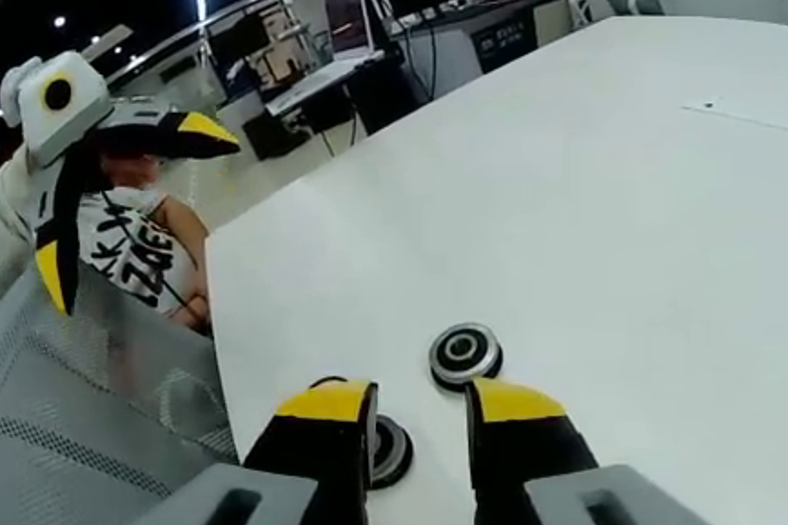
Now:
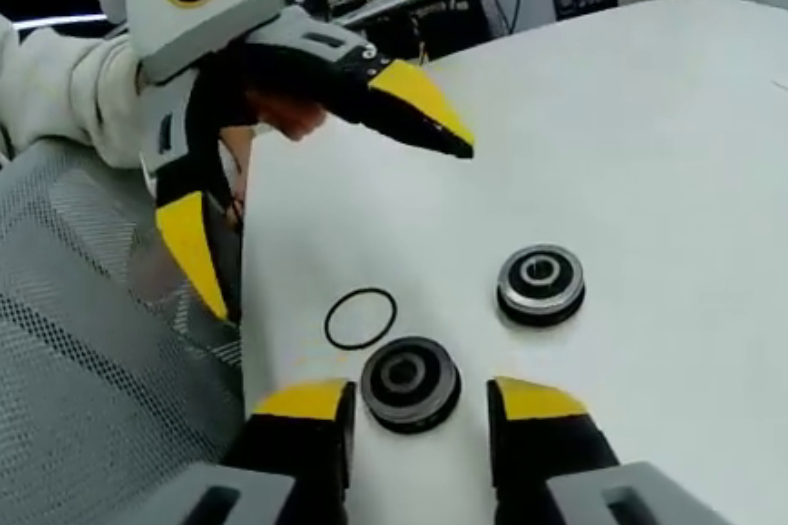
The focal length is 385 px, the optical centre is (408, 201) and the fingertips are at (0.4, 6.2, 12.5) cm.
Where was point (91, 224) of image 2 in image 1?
[80, 345]
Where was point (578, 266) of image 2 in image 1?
[493, 339]
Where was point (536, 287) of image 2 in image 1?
[459, 362]
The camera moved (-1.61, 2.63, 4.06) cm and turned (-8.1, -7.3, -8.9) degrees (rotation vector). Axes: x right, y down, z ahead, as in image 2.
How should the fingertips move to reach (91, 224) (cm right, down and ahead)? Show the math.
Match in image 1: (80, 345)
Lens distortion: too large to triangulate
Estimated depth ≈ 20.5 cm
Right of the camera ≈ -22.5 cm
Down from the camera ≈ 1.6 cm
Offset = (right, down, depth) - fingertips = (-22.5, 1.6, 20.5) - (0.4, 6.2, 12.5) = (-22.9, -4.6, 8.0) cm
Between the fingers? no
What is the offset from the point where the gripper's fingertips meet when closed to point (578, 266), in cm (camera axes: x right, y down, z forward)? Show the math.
Match in image 1: (493, 339)
Lens distortion: too large to triangulate
Estimated depth ≈ 16.9 cm
Right of the camera ≈ 8.1 cm
Down from the camera ≈ 3.1 cm
Offset = (right, down, depth) - fingertips = (8.1, 3.1, 16.9) - (0.4, 6.2, 12.5) = (7.7, -3.1, 4.4) cm
Between the fingers? no
